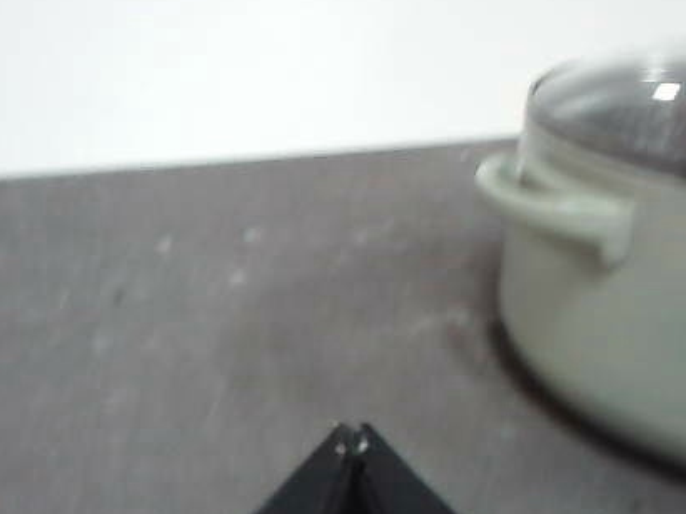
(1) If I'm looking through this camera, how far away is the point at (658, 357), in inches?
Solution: Around 11.5 in
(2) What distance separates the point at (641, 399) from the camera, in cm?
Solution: Around 30.3 cm
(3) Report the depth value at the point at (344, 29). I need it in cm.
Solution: Around 74.7 cm
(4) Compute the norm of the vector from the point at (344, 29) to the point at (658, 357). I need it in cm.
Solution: Around 53.8 cm
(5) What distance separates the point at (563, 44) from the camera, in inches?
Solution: Around 31.6 in
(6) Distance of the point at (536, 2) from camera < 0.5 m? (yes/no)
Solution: No
